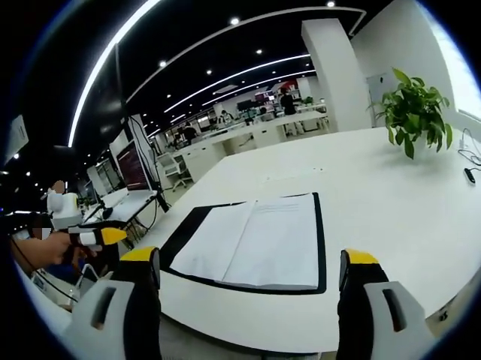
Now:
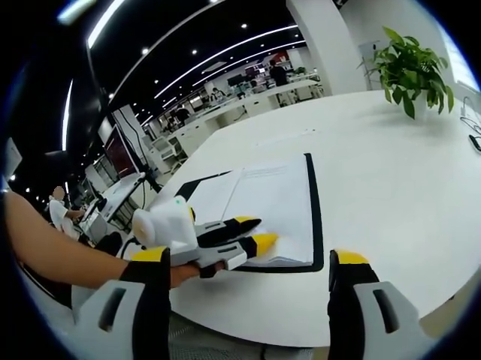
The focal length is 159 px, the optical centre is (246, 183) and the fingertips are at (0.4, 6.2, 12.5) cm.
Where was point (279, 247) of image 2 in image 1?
[289, 275]
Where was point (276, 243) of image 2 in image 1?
[286, 271]
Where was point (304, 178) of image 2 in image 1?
[312, 216]
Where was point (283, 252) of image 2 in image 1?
[292, 278]
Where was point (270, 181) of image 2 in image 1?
[281, 218]
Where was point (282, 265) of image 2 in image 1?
[290, 289]
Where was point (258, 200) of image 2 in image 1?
[270, 235]
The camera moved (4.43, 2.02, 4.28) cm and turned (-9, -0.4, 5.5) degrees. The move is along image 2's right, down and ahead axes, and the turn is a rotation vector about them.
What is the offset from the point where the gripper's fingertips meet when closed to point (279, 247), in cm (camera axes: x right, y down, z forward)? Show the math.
In image 1: (289, 275)
Lens distortion: too large to triangulate
Estimated depth ~ 22.3 cm
Right of the camera ~ 5.0 cm
Down from the camera ~ 9.6 cm
Offset = (right, down, depth) - fingertips = (5.0, 9.6, 22.3) - (0.4, 6.2, 12.5) = (4.6, 3.4, 9.8) cm
Is that point where the fingertips would close? no
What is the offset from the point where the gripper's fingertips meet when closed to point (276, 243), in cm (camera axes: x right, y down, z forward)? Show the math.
In image 1: (286, 271)
Lens distortion: too large to triangulate
Estimated depth ~ 23.1 cm
Right of the camera ~ 4.7 cm
Down from the camera ~ 9.3 cm
Offset = (right, down, depth) - fingertips = (4.7, 9.3, 23.1) - (0.4, 6.2, 12.5) = (4.3, 3.1, 10.6) cm
Is that point where the fingertips would close? no
